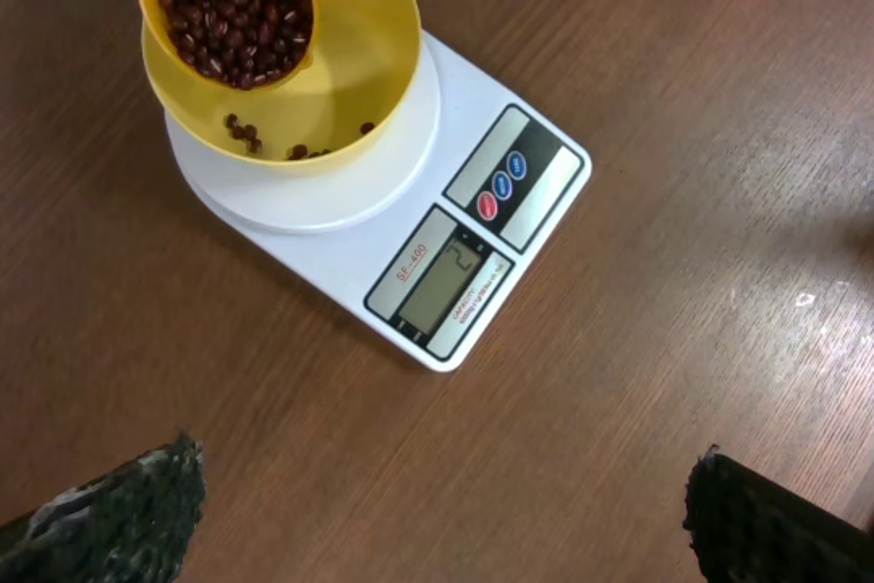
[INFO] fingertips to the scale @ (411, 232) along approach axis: 198 millimetres.
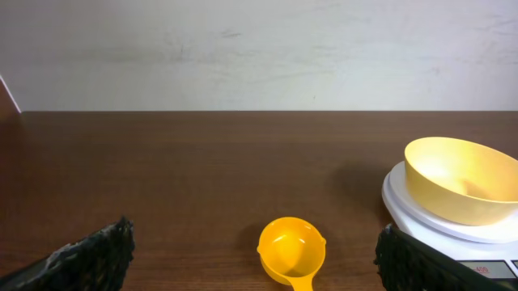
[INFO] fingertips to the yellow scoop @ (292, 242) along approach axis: 134 millimetres.
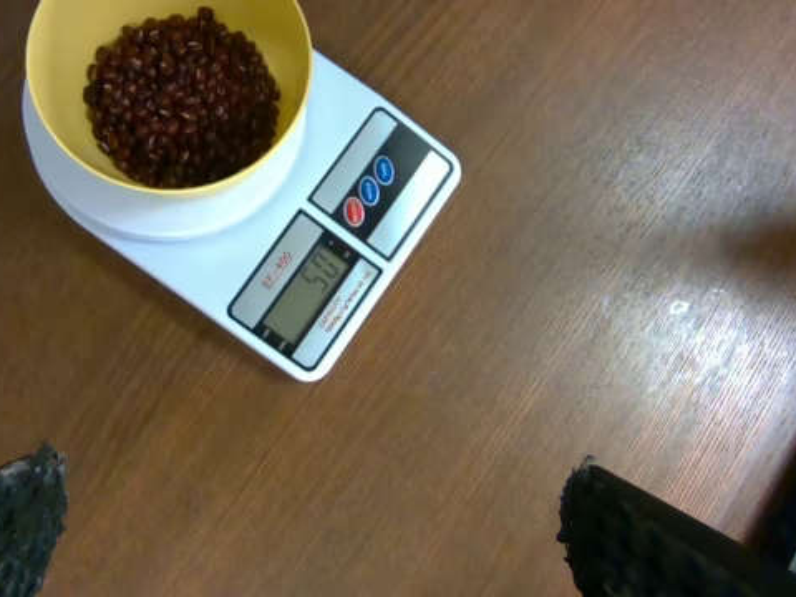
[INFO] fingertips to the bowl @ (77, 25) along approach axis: 201 millimetres.
